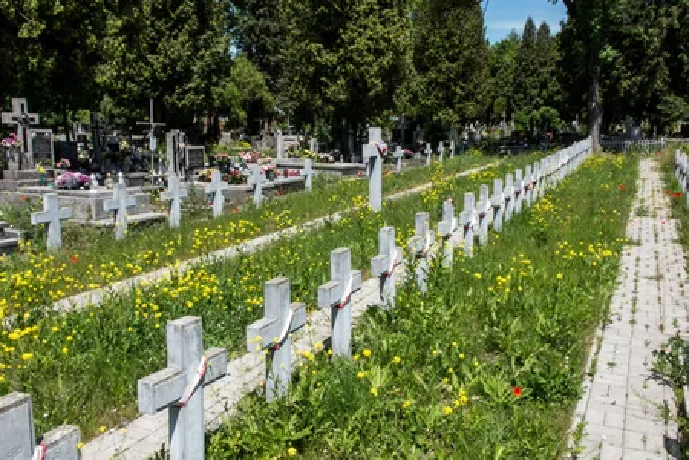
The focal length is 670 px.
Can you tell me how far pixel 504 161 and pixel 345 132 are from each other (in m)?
8.77

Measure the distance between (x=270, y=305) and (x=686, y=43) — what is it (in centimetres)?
3705

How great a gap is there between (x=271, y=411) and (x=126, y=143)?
24.7 m

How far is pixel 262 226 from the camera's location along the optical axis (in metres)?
12.1

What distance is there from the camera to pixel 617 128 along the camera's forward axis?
2272 inches

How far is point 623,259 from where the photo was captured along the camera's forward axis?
10.2 metres

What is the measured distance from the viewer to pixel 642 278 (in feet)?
29.8

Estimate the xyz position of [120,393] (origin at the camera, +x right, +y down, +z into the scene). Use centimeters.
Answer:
(-161, 117, 476)

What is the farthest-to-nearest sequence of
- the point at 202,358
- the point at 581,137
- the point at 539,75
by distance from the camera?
the point at 539,75 → the point at 581,137 → the point at 202,358

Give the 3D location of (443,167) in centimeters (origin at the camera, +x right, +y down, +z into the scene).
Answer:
(350, -220, 2366)

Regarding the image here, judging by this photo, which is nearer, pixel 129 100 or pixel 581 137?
pixel 129 100

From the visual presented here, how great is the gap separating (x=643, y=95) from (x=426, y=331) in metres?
32.3

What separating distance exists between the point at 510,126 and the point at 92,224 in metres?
72.5

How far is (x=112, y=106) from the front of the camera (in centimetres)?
3370

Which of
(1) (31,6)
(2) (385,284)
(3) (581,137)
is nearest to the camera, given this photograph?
(2) (385,284)

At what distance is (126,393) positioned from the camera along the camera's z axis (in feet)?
15.8

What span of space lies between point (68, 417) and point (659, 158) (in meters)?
30.2

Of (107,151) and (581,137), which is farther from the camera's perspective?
(581,137)

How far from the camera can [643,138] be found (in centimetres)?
3799

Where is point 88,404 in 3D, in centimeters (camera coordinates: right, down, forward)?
(-177, 120, 458)

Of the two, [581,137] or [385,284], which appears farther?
[581,137]

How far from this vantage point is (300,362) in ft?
17.9

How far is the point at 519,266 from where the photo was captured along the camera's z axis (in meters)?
8.42
